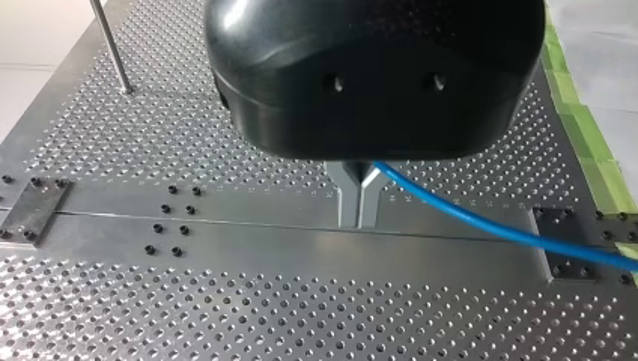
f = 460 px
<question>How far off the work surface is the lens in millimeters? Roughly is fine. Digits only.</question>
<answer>440</answer>
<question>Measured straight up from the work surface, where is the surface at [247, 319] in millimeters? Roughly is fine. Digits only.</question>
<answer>0</answer>
